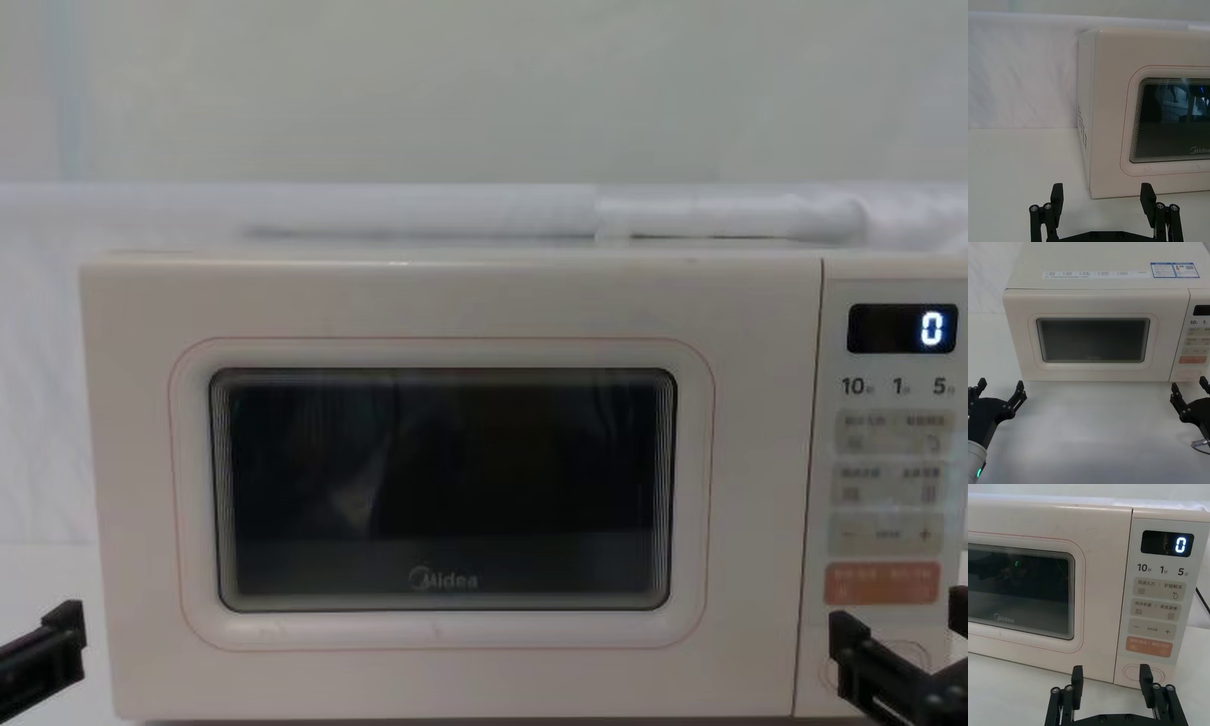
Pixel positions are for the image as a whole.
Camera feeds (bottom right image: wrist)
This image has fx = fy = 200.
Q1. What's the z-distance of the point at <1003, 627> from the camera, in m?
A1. 0.321

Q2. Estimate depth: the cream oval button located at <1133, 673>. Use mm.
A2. 274

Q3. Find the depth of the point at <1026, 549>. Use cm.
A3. 25.9

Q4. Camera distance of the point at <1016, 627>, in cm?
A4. 31.5

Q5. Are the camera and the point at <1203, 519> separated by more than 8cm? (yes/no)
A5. yes

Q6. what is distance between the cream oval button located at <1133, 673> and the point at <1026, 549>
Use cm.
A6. 21.9

